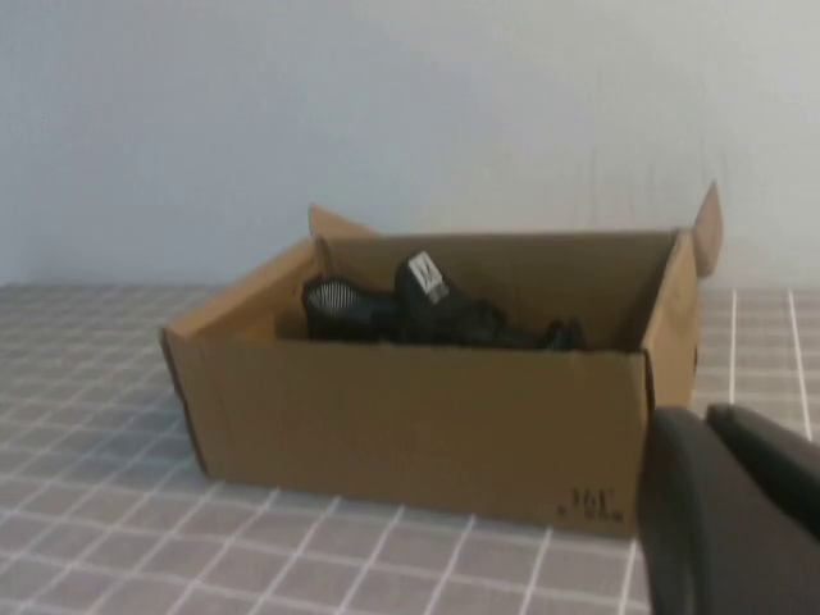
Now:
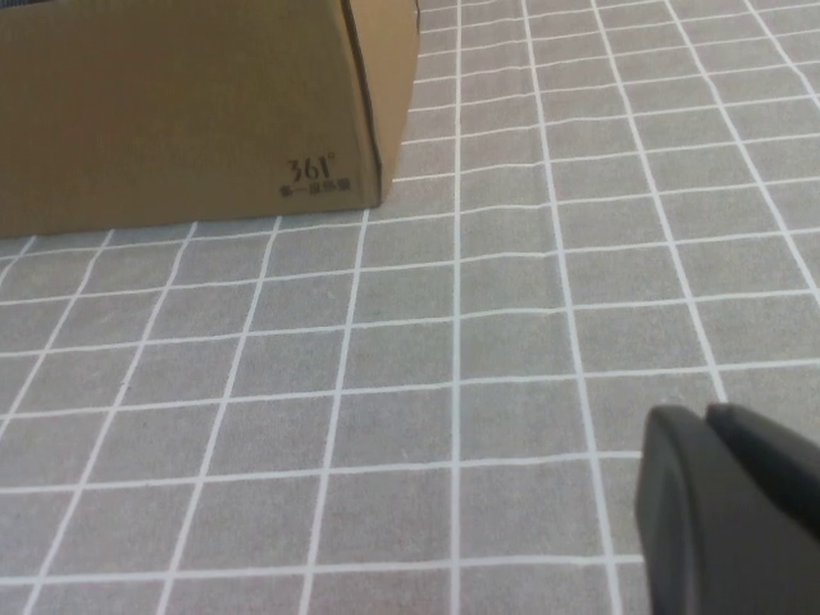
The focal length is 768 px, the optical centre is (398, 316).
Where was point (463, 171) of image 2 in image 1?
hidden
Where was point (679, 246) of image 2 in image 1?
out of view
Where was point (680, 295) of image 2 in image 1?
out of view
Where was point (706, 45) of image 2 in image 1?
out of view
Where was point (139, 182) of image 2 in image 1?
[437, 474]
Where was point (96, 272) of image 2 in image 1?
[387, 544]
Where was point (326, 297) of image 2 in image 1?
out of view
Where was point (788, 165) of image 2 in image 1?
out of view
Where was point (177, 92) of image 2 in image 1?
[491, 416]
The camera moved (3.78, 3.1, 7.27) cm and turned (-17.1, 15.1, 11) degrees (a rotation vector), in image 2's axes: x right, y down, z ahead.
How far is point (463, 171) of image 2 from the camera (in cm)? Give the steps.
In image 1: hidden, so can't triangulate
Depth ≈ 42.1 cm
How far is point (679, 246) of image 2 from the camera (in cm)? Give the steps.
In image 1: out of view, so can't triangulate
Depth ≈ 34.6 cm
